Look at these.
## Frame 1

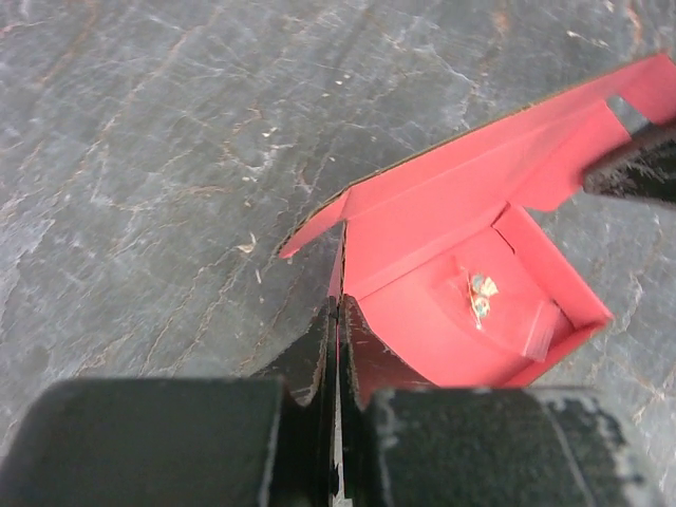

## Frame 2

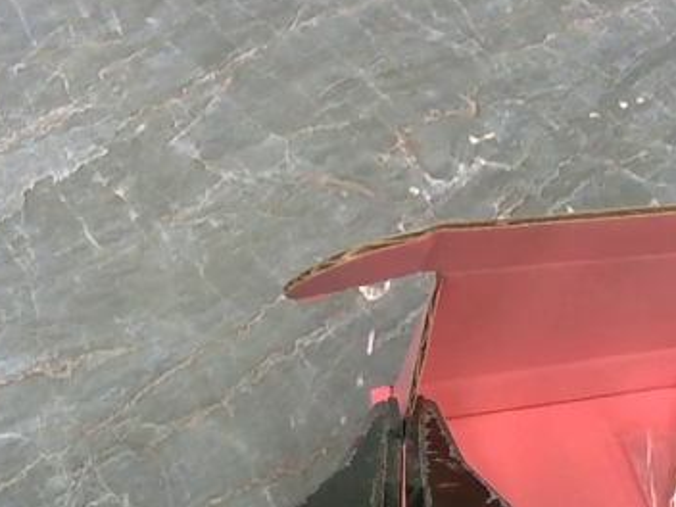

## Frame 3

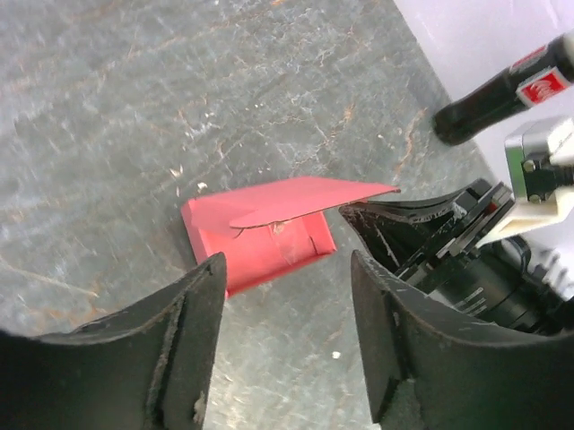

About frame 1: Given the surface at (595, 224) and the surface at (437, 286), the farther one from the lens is the surface at (595, 224).
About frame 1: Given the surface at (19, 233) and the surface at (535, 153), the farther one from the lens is the surface at (19, 233).
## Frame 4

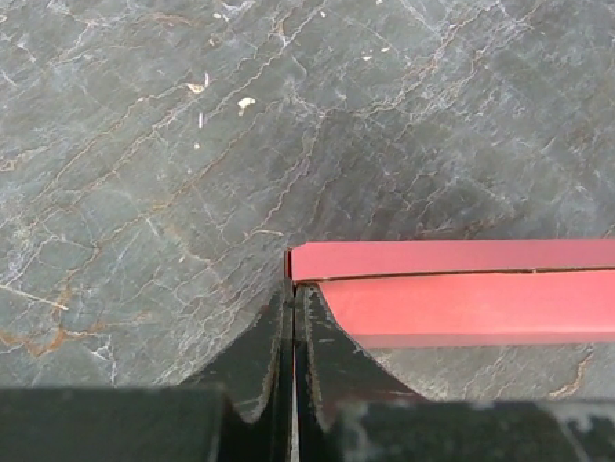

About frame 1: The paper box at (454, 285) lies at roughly 23.1cm from the camera.
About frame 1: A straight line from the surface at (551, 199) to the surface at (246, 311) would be 16.7cm long.
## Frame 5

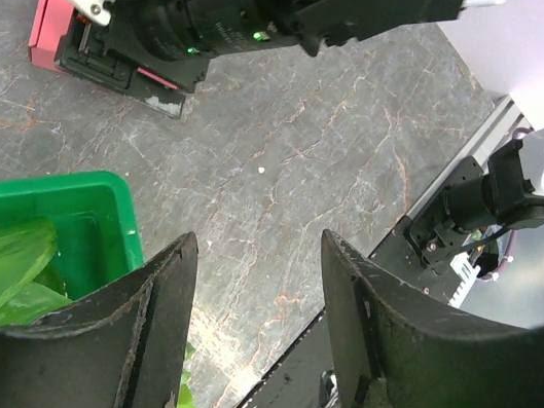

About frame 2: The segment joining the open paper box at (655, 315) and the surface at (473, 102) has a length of 13.1cm.
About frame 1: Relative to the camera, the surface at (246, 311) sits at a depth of 22.3cm.
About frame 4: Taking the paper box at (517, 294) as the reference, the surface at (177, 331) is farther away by 7.4cm.
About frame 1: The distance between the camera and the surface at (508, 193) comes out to 20.8cm.
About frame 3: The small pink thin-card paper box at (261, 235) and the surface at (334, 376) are 14.9cm apart.
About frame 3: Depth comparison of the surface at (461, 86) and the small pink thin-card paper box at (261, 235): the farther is the surface at (461, 86).
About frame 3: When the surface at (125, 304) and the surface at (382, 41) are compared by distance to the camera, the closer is the surface at (125, 304).
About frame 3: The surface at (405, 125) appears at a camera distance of 51.4cm.
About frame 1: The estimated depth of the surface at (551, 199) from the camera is 20.6cm.
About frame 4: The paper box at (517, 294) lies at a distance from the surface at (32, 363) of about 18.9cm.
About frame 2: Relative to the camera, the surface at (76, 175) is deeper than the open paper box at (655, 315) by 9.3cm.
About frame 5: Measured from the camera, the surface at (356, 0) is 16.7cm away.
